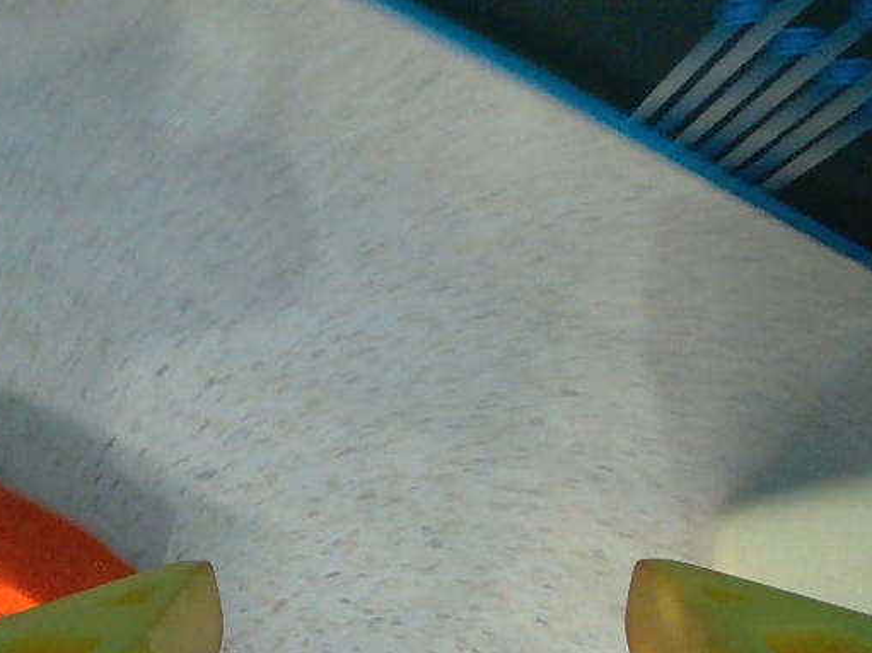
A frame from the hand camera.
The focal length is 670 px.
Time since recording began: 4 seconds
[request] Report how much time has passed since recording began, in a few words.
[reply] 4 seconds
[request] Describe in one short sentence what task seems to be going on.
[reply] The open, empty gripper is moving over a speckled surface, but the exact task isn't clear.
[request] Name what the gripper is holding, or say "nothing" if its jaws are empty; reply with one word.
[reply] Nothing
[request] how far forward along the gripper's pointing direction is the spot at pixel (840, 529) relative to the finger tips
Report lengths in millimetres. Use a full sentence.
[reply] The approach-axis offset between the TCP and the spot at pixel (840, 529) is 147 mm.
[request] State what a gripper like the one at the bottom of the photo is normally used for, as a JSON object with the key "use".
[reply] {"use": "grasping and moving objects"}
[request] Do you need to move left to be aligned with the spot at pixel (840, 529)? True or false?
[reply] false
